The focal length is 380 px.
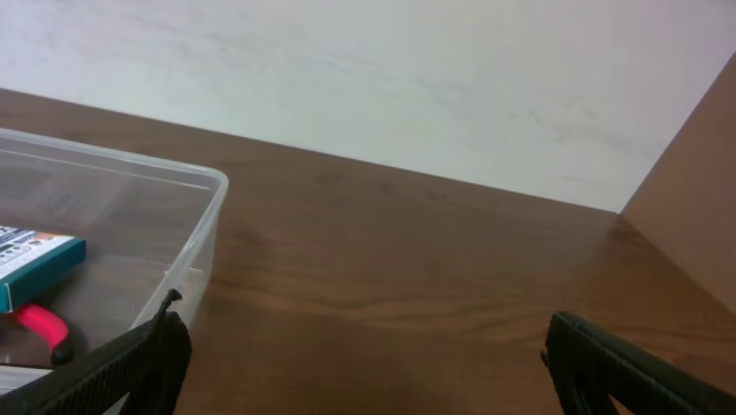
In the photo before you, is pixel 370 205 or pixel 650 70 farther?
pixel 650 70

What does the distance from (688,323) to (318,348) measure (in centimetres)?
44.6

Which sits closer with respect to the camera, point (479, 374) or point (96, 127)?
point (479, 374)

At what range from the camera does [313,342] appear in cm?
29.7

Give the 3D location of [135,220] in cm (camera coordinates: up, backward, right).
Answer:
(-1.1, -30.6, -19.3)

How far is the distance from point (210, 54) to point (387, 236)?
36.2cm

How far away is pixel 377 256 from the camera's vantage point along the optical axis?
1.354 feet

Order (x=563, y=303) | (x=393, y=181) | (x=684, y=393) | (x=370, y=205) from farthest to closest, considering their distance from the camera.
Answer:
(x=393, y=181) → (x=370, y=205) → (x=563, y=303) → (x=684, y=393)

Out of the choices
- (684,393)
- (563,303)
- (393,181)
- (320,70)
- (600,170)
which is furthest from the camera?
(600,170)

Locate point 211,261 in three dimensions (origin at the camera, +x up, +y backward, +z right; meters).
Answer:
(-0.047, -0.328, -0.138)

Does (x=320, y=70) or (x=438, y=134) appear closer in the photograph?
(x=320, y=70)

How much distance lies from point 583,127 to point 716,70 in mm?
201

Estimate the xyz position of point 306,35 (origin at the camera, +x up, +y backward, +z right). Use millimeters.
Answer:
(240, -517, -85)

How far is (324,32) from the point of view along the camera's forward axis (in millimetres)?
517

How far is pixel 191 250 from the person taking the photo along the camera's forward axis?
0.213m

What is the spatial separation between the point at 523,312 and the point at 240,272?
288mm

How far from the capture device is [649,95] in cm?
58.4

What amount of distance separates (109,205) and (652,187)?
0.780 metres

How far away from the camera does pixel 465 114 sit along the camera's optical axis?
587mm

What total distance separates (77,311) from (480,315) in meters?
0.342

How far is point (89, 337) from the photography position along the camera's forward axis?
255 millimetres

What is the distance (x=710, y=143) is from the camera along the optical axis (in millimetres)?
565

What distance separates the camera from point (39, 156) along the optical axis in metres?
0.274
